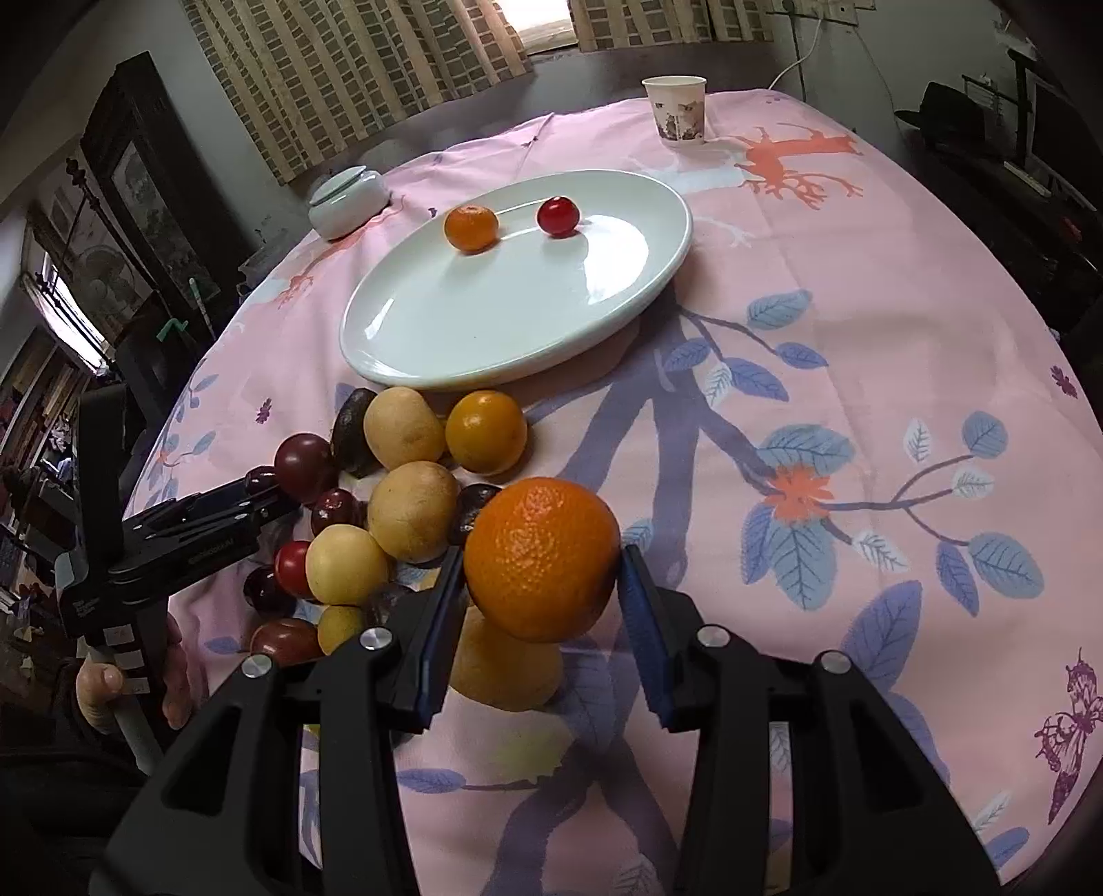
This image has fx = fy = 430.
When the wrist drifts right in the image from above the little red round fruit seen at (293, 555), is it going toward or away from the orange seen at (542, 552)?
=> toward
Counting the little red round fruit seen at (293, 555) and the orange seen at (542, 552), how many lie further left in the image than the orange seen at (542, 552): none or one?
=> one
